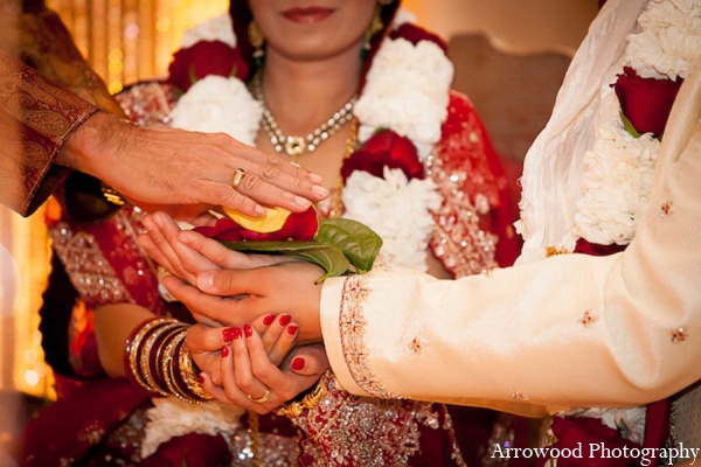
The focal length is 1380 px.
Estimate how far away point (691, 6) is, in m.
0.951
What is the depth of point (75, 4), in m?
1.528
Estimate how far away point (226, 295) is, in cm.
102.2
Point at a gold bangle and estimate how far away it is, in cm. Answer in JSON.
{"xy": [147, 355], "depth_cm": 111.7}
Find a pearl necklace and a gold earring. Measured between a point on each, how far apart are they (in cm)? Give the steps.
Pearl necklace: at (300, 141), depth ≈ 126.9 cm
Gold earring: at (372, 30), depth ≈ 129.1 cm
Difference in the image plane ≈ 12.4 cm
Depth difference = 129.1 − 126.9 = 2.2 cm
Straight-line distance = √(difference in the image plane² + depth difference²) = √(12.4² + 2.2²) = 12.6 cm
